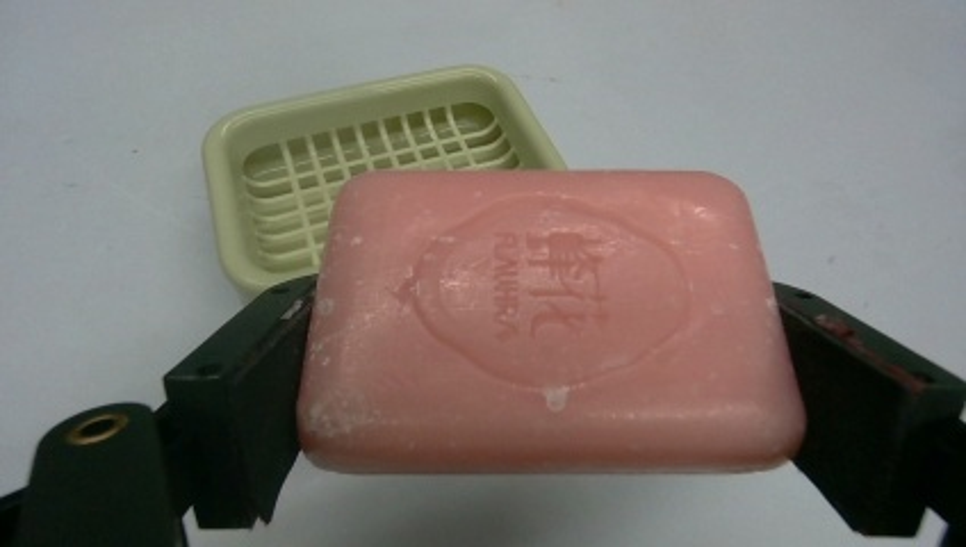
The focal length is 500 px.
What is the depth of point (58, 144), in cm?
20.9
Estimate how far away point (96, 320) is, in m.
0.171
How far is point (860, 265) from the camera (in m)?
0.208
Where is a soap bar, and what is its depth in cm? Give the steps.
Location: (547, 338)
Endpoints: (313, 322), (780, 322)
Span in pixels = 780 - 313 = 467 px
True span ≈ 7.3 cm
Distance from the camera = focal length · true span / span in pixels = 500 · 7.3 / 467 = 7.8 cm
